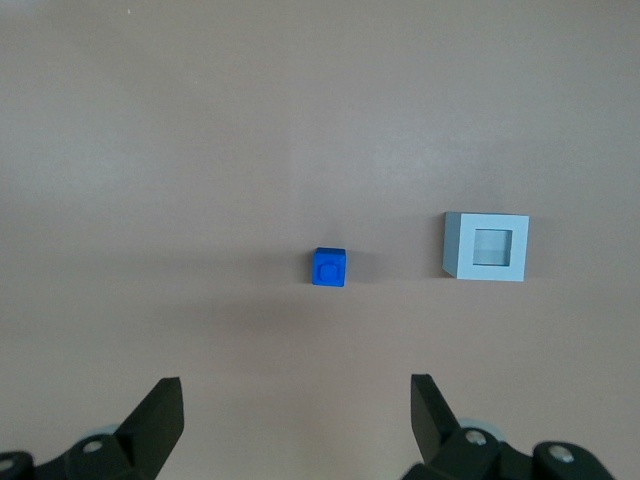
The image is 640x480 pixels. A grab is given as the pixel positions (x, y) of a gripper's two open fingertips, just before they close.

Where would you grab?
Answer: [[307, 265], [352, 268]]

